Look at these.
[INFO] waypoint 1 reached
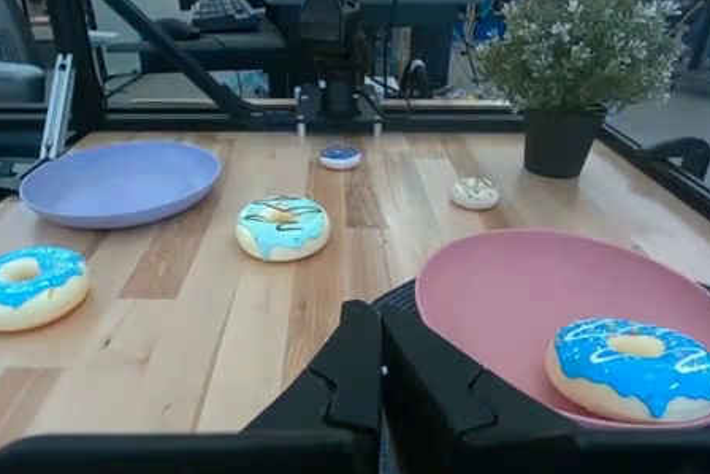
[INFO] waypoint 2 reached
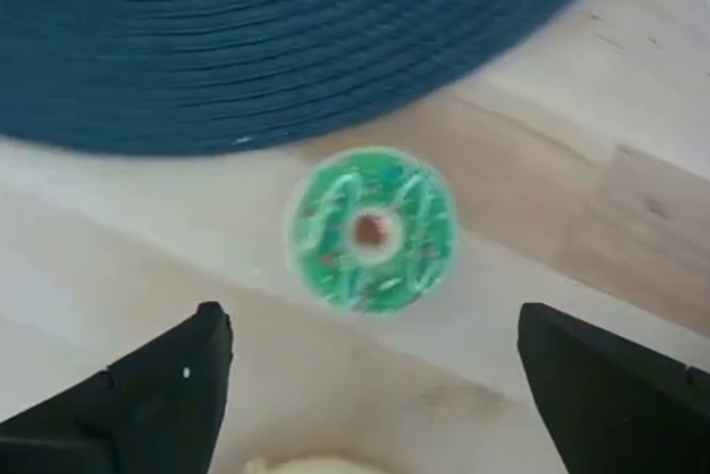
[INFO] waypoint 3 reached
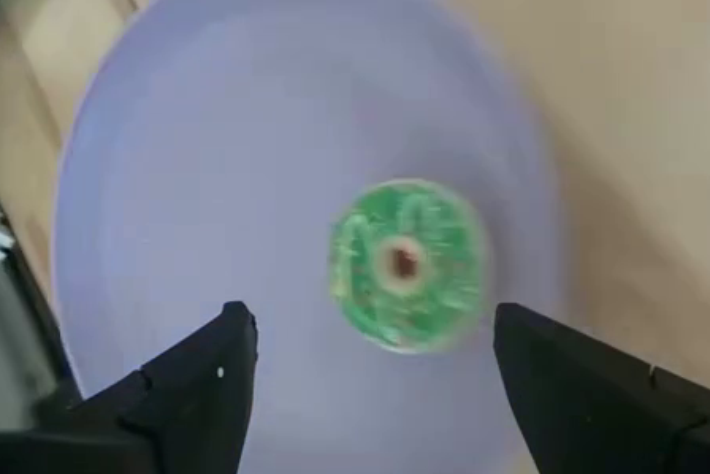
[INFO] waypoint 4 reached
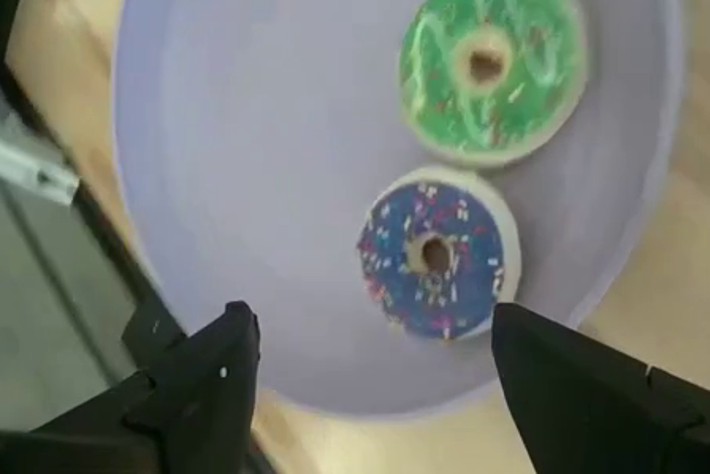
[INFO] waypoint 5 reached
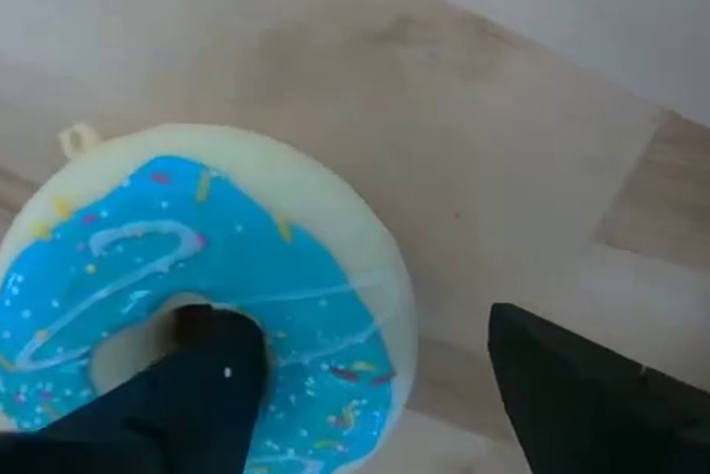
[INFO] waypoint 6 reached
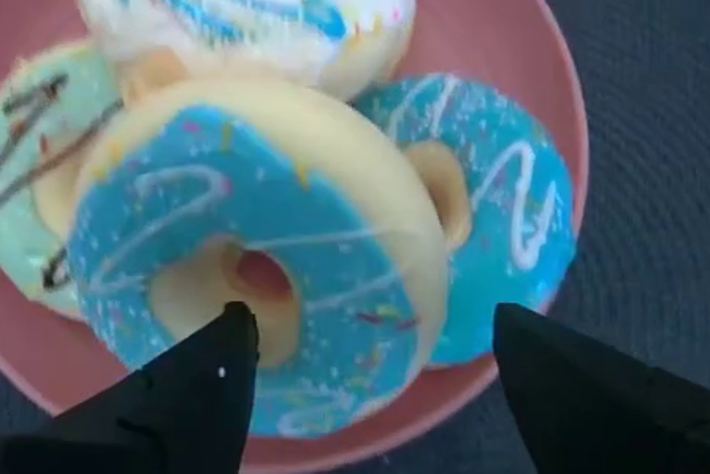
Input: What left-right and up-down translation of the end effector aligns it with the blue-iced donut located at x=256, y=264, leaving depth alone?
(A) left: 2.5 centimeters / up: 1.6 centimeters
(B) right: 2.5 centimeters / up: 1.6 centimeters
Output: A
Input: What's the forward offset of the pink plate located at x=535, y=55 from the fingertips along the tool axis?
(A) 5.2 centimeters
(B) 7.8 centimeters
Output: B
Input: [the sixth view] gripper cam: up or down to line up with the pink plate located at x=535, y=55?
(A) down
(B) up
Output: B
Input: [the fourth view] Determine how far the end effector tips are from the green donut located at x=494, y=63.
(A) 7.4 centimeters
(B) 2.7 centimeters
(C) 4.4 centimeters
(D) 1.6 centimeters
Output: A
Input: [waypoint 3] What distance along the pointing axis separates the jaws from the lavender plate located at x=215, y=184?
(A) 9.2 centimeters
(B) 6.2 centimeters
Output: A
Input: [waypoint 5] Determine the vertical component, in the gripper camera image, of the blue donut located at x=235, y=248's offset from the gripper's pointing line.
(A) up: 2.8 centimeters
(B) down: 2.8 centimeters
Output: A
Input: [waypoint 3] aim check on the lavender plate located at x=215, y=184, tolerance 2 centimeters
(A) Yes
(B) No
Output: B
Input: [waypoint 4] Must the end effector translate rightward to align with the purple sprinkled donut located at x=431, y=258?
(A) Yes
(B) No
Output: A
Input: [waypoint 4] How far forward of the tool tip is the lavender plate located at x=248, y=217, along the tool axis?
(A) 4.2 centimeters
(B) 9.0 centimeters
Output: B
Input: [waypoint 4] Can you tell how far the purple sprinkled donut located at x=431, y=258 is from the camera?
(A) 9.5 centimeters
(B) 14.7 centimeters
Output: B
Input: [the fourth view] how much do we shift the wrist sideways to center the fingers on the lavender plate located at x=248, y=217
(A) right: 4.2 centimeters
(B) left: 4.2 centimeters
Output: B
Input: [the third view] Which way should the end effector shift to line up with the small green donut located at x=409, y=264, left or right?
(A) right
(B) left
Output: A
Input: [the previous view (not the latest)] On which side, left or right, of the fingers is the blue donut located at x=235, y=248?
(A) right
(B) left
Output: B
